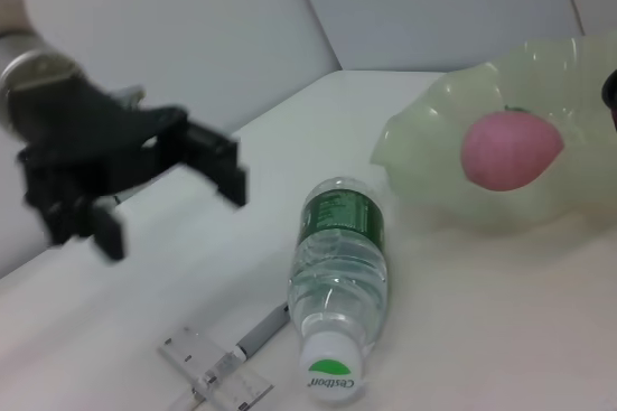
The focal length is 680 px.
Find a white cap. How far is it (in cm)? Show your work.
Position in the image: (332, 360)
Endpoints: (300, 366), (362, 366)
Span in pixels = 362 - 300 = 62 px
Physical span ≈ 3.1 cm
Depth = focal length * physical span / span in pixels = 680 * 3.1 / 62 = 34.0 cm
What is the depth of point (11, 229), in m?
0.827
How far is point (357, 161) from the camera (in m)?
0.644
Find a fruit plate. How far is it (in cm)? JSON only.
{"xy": [553, 80], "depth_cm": 53.7}
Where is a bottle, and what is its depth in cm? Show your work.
Position in the image: (339, 273)
Endpoints: (289, 290), (386, 290)
Span in pixels = 386 - 289 = 97 px
Physical span ≈ 5.7 cm
Depth = focal length * physical span / span in pixels = 680 * 5.7 / 97 = 40.0 cm
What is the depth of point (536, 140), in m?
0.428
